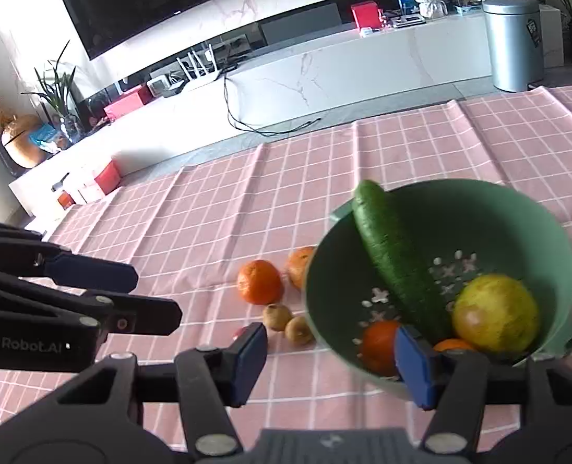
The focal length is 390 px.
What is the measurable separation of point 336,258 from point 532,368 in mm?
241

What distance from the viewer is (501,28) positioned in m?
1.214

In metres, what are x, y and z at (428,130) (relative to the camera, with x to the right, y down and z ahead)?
(0.209, -0.153, 0.541)

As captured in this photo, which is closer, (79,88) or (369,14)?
(369,14)

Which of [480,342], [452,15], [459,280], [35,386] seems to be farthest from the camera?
[452,15]

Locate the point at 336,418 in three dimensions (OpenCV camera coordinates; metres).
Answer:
(0.036, 0.142, 0.270)

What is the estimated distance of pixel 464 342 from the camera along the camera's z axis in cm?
23.9

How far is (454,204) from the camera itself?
31.6 cm

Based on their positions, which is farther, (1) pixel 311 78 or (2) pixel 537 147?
(1) pixel 311 78

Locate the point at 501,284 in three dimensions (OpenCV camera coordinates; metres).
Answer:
(0.145, 0.036, 0.235)

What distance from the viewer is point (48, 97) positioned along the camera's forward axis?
1.929m

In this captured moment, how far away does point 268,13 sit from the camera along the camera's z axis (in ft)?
5.684

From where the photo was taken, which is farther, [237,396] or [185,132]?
[185,132]

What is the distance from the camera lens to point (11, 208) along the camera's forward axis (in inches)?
91.67

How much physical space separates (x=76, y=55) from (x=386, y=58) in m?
1.737

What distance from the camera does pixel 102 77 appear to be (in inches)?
79.00

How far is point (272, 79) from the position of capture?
5.586 feet

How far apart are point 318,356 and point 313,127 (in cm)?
146.5

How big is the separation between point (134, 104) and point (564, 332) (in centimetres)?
220.2

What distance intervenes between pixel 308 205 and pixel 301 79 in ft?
4.471

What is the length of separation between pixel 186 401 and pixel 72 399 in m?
0.026

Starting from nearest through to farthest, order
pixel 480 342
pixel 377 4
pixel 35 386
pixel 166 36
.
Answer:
pixel 480 342
pixel 35 386
pixel 377 4
pixel 166 36

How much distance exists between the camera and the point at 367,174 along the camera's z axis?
19.94 inches
